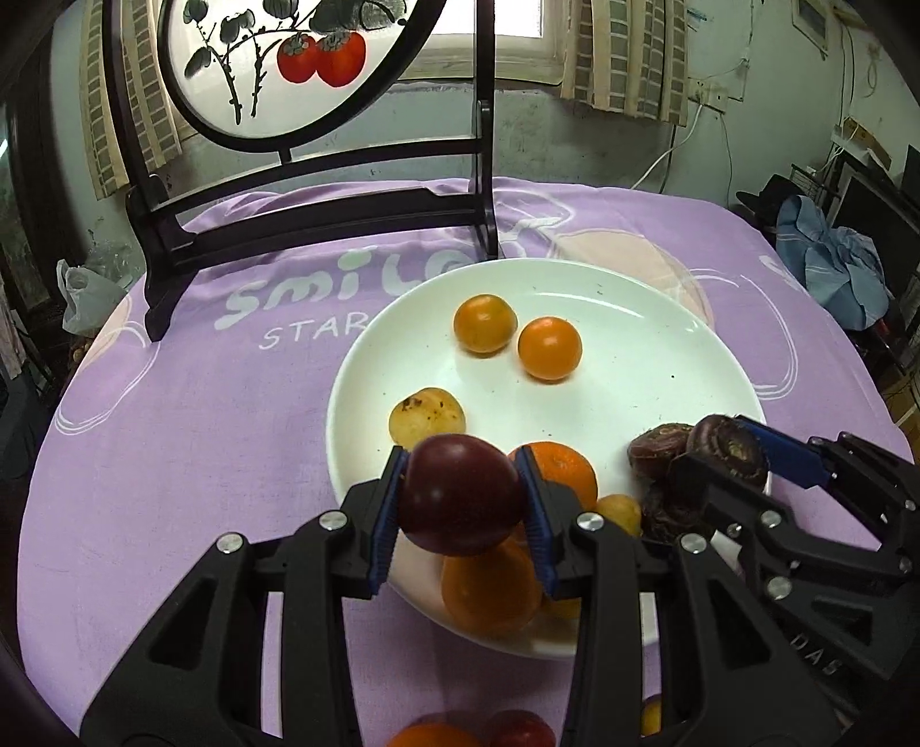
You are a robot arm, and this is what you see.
### Someone says the orange fruit at column 547, row 343 is farther from the camera than the dark fruit at column 461, row 496. Are they right?
1) yes 2) no
1

### Which way does the white plate at column 653, row 364 travel if it's shoved inward, toward the photo's middle, left or right?
1) left 2) right
1

